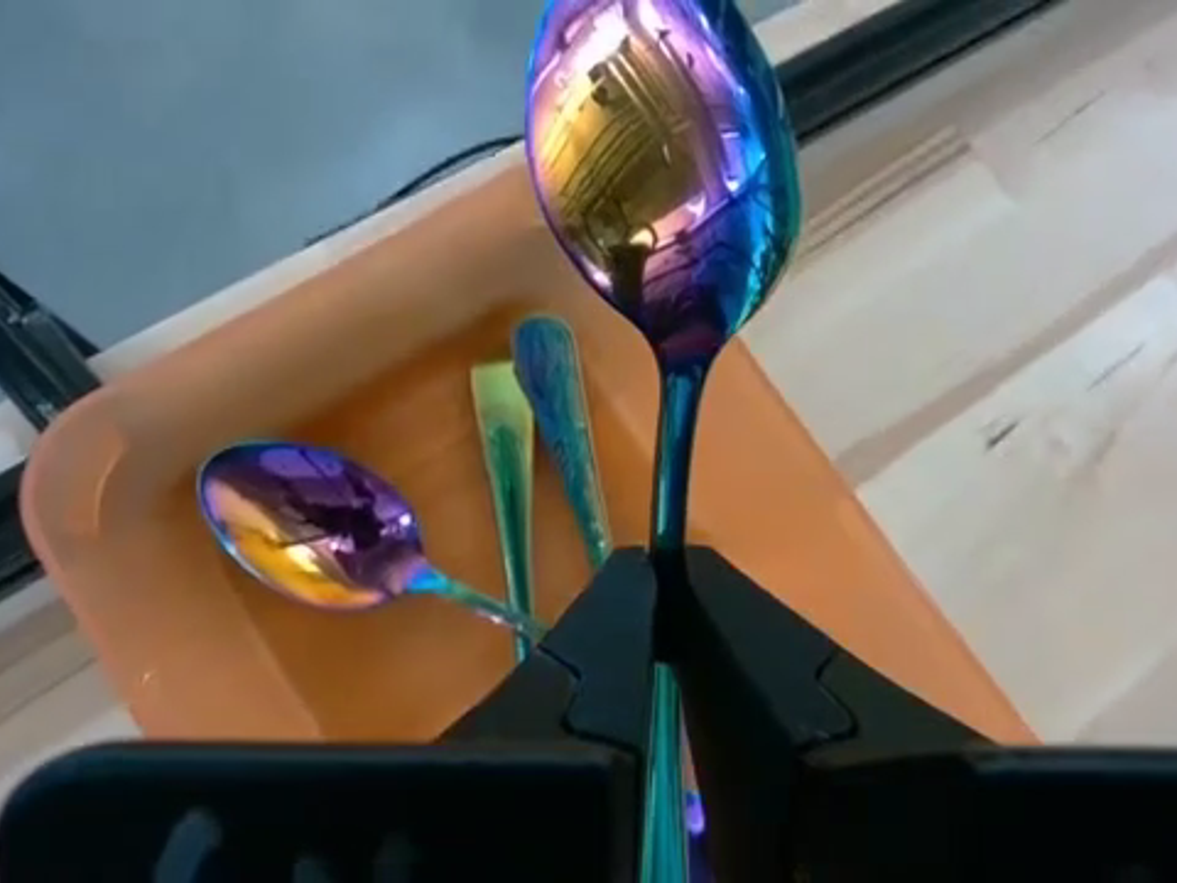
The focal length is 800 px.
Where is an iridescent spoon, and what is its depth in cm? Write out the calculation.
Pixel: (312, 523)
Edges: (342, 609), (399, 495)
Apparent size = √((399 − 342)² + (609 − 495)²) = 127 px
Actual size ≈ 2.9 cm
Depth = focal length × actual size / apparent size = 800 × 2.9 / 127 = 18.3 cm
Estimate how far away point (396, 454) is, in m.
0.211
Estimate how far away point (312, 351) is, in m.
0.172
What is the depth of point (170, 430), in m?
0.153
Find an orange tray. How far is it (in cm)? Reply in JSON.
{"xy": [334, 369], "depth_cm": 19.1}
